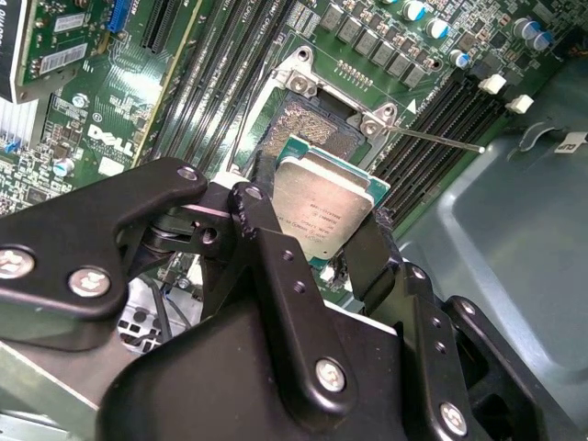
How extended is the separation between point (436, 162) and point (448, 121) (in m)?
0.03

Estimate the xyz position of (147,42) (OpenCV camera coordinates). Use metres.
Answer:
(-0.070, -0.085, 0.173)

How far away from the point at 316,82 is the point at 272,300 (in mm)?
146

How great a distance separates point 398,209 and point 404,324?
14.9 centimetres

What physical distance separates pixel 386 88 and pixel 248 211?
0.13 meters

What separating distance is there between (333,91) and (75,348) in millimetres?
168

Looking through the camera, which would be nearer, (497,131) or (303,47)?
(303,47)

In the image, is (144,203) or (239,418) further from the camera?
(144,203)

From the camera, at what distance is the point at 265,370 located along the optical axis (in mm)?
66

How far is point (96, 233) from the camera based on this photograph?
0.07 metres

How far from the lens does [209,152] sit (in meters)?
0.21

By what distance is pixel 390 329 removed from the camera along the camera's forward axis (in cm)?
9.6

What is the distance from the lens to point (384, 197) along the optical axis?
23.0cm

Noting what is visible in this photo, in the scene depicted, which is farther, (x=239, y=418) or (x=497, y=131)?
(x=497, y=131)

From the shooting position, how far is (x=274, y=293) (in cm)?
7.5

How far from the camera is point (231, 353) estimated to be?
2.58 inches

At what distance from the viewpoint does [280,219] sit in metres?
0.15

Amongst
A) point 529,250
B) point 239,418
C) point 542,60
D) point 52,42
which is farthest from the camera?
point 542,60

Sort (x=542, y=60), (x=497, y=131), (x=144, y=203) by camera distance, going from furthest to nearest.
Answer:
(x=497, y=131)
(x=542, y=60)
(x=144, y=203)

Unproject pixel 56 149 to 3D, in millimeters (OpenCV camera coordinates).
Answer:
(-138, -40, 209)

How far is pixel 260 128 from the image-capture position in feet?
0.67

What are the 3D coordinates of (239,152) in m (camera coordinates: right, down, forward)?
(-0.031, -0.039, 0.214)

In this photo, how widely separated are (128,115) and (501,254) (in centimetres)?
21.2
